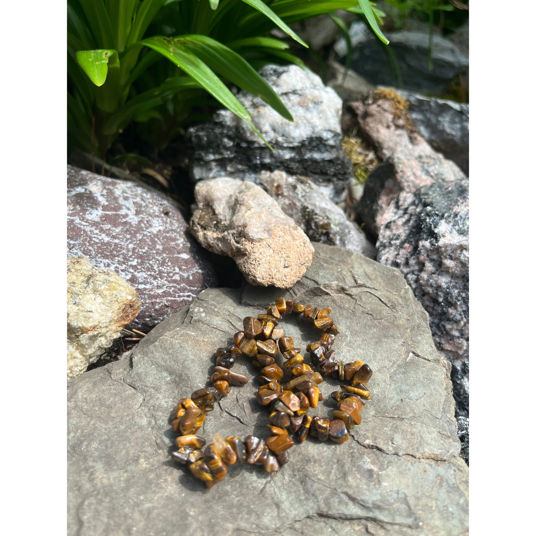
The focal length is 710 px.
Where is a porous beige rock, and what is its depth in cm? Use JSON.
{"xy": [251, 231], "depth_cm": 44.7}
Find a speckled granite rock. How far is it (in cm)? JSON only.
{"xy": [283, 134], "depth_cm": 53.9}
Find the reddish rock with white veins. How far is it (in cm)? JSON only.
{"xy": [136, 241], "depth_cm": 47.0}
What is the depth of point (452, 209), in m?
0.487
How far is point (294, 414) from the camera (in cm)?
38.2
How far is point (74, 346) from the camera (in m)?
0.418
